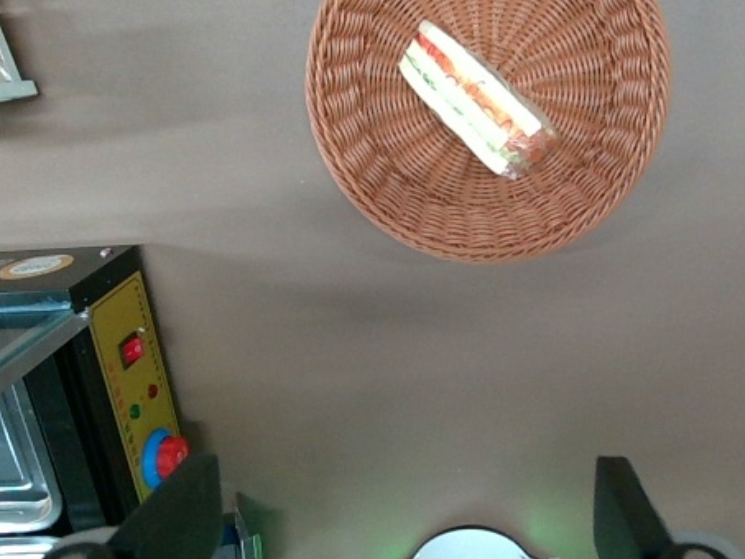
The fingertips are 18 in off the work surface.
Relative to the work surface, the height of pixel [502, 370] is 0 in.
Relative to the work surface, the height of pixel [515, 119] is 5 in.
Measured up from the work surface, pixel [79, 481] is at 5 in.
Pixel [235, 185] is 0 in above the work surface.
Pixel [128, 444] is 4 in above the work surface.
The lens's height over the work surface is 23 in.
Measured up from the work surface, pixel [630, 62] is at 1 in.
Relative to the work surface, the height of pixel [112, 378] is 4 in.
